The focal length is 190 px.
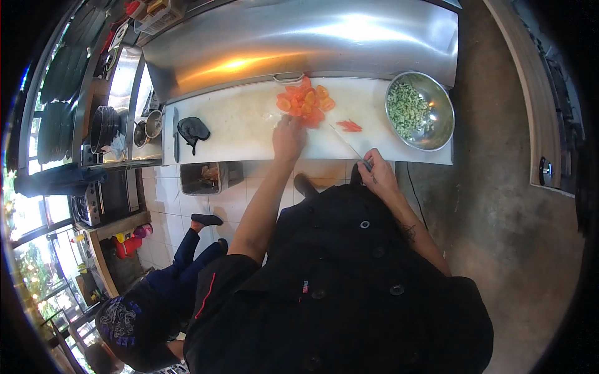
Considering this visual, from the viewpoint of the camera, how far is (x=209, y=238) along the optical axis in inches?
64.26

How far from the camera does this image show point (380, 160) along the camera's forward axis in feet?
1.57

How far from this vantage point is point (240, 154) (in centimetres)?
65.3

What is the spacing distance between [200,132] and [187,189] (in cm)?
89.1

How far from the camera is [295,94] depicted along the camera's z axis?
22.60 inches

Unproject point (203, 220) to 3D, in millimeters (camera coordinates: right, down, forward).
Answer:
(-805, 266, 1495)

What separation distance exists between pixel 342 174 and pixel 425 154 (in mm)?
887

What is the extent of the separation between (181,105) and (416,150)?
92.1 cm

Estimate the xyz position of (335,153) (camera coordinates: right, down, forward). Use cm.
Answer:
(11.9, -11.6, 59.8)

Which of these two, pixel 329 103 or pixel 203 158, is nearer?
pixel 329 103

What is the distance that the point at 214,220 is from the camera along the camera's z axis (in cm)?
159.4

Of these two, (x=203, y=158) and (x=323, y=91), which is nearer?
(x=323, y=91)

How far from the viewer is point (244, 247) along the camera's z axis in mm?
386

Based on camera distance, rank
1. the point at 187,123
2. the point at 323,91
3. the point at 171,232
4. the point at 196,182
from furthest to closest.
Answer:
the point at 171,232, the point at 196,182, the point at 187,123, the point at 323,91

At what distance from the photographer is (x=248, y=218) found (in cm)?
42.6

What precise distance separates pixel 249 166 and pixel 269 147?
36.98 inches

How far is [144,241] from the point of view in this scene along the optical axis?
1893 mm

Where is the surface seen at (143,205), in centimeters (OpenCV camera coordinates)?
(-186.6, 18.7, 175.8)

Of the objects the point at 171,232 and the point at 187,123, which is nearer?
the point at 187,123

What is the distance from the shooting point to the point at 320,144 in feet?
1.96

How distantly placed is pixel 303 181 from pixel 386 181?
989mm

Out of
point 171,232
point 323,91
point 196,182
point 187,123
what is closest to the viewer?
point 323,91

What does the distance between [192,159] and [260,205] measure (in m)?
0.45
